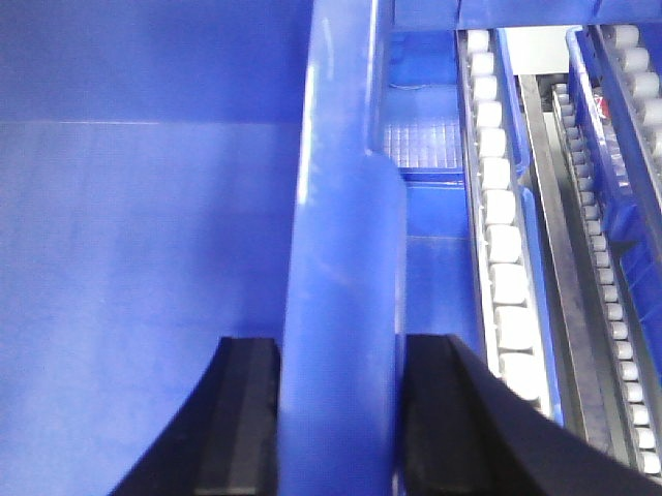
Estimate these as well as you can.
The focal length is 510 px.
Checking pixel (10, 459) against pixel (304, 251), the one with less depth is pixel (304, 251).
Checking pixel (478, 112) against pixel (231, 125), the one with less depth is pixel (231, 125).
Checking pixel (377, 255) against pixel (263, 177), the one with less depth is pixel (377, 255).
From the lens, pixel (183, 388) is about 26.3 centimetres away.
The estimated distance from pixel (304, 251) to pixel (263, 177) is 20.8 centimetres.
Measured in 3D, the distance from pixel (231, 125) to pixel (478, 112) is 29.2 centimetres.
